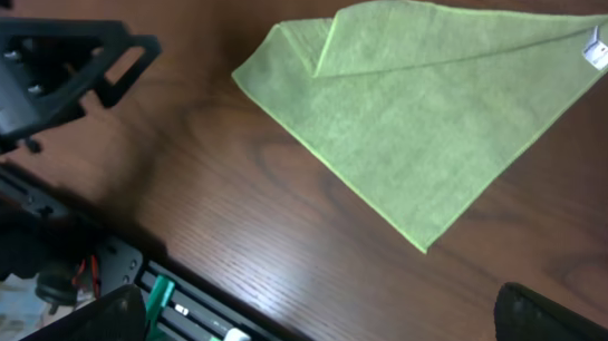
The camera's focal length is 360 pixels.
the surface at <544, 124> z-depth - 344 mm
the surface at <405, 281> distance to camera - 353 mm
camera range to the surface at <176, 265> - 429 mm
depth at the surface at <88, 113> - 509 mm
